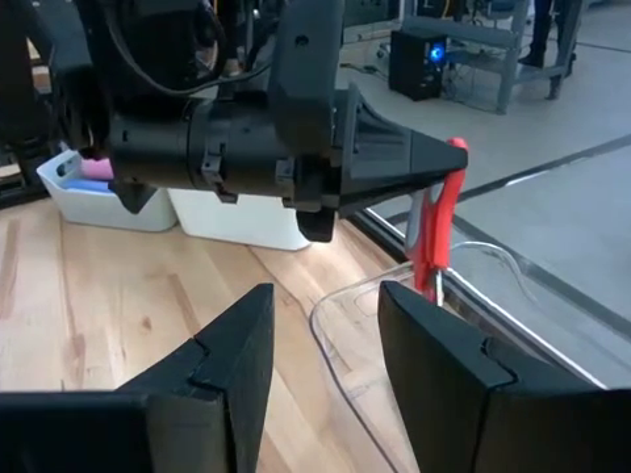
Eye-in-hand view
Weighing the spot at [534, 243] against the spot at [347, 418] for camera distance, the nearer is the spot at [347, 418].
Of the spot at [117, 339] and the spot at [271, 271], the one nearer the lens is the spot at [117, 339].
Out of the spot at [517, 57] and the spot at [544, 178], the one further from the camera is the spot at [517, 57].
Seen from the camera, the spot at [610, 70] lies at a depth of 3.72 m.
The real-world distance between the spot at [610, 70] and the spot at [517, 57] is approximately 1.42 m.
